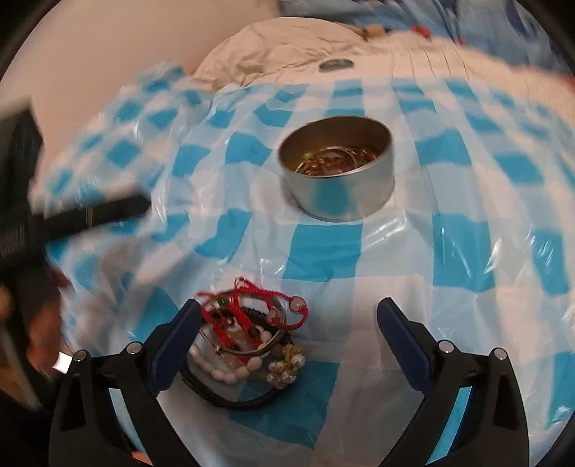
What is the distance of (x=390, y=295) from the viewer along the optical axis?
11.8 centimetres

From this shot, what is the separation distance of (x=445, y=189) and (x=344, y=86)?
0.327 m

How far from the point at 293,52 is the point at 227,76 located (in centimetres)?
25.1

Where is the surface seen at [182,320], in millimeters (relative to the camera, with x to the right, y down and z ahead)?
(-47, 35, 86)

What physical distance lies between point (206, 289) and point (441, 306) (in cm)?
16.7

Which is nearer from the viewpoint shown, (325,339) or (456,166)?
(325,339)

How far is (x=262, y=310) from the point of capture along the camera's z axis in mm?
144

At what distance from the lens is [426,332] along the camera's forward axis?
73mm

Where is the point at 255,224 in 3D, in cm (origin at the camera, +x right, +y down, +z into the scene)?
(-2.9, -1.4, 18.9)

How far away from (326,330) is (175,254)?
0.526 ft

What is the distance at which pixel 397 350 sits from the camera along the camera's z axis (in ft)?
0.265

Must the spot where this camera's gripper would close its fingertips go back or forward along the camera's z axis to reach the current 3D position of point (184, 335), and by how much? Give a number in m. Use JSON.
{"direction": "back", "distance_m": 0.044}

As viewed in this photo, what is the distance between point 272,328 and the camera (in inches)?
5.03

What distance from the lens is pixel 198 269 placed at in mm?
180

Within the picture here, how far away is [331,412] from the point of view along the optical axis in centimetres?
8.6

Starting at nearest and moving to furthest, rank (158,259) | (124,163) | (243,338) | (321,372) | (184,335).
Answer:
(184,335), (321,372), (243,338), (158,259), (124,163)

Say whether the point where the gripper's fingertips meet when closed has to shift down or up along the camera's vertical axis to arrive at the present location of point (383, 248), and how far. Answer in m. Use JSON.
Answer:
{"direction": "up", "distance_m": 0.032}

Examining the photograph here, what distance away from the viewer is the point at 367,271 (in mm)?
134

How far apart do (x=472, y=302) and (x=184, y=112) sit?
506 mm

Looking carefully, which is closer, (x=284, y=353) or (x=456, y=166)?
(x=284, y=353)

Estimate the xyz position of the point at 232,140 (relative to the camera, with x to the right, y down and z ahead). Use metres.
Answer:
(-0.066, -0.119, 0.237)

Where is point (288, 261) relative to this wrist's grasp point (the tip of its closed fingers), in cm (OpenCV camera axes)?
(-0.2, -2.1, 3.6)

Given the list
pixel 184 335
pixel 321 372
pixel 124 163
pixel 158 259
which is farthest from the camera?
pixel 124 163

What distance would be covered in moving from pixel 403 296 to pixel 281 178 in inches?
6.39

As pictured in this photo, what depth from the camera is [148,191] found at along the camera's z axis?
0.988 ft

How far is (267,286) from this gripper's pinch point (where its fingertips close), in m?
0.033

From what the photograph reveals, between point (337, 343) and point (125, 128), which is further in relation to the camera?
point (125, 128)
